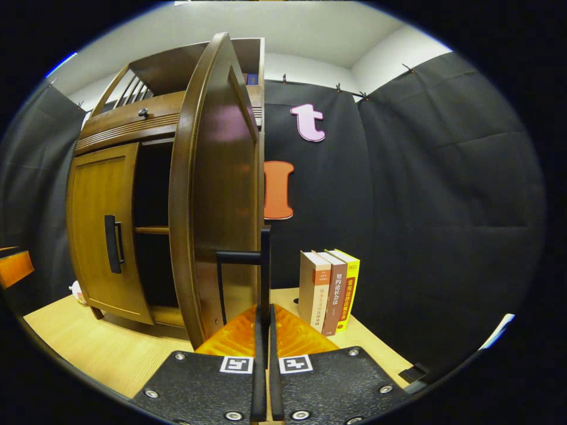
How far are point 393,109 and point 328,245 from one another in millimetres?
932

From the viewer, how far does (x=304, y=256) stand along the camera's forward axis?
531 mm

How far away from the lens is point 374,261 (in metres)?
0.894

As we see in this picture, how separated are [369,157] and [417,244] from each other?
57.3 cm

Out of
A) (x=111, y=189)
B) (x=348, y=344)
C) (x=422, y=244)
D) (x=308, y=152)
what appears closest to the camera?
(x=111, y=189)

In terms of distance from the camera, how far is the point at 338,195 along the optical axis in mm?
907

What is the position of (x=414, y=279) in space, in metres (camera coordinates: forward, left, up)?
(0.667, -0.612, -0.336)

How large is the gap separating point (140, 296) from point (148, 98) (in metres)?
0.564

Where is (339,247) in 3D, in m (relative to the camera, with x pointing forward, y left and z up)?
(0.896, -0.282, -0.191)

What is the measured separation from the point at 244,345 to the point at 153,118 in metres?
0.488

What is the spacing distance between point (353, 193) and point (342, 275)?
0.612 metres

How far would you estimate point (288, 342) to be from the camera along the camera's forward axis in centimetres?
7.7

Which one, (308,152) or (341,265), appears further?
(308,152)

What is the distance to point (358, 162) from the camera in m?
0.925

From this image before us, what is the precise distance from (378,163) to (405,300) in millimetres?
798

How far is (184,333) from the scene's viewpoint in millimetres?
404

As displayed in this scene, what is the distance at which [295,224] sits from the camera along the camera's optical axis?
88.3 centimetres

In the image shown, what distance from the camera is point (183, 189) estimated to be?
99mm

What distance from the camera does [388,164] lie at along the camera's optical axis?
2.783ft

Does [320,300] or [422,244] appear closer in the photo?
[320,300]

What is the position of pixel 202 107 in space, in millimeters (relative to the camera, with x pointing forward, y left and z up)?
(106, 54, 85)

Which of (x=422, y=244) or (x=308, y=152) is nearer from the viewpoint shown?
(x=422, y=244)

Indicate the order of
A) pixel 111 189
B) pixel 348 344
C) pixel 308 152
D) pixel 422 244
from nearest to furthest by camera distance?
pixel 111 189 → pixel 348 344 → pixel 422 244 → pixel 308 152
